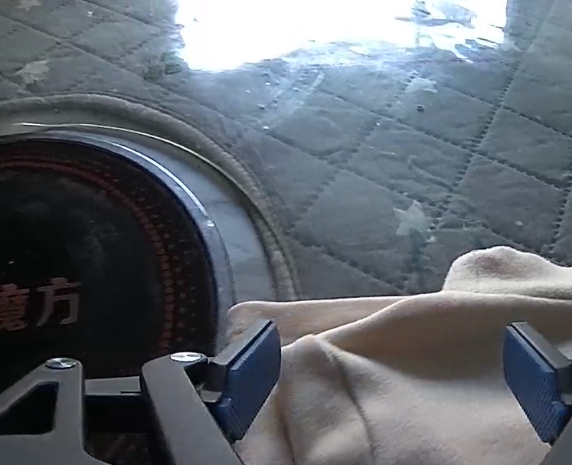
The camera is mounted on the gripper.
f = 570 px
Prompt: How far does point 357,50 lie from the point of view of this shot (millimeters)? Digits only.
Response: 366

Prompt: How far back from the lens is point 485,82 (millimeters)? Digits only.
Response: 346

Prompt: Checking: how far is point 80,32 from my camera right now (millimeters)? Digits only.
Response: 378

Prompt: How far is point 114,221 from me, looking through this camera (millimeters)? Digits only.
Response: 261

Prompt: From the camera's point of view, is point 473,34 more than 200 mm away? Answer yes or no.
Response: yes

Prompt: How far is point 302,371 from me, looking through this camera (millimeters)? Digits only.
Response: 186

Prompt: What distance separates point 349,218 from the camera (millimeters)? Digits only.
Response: 261

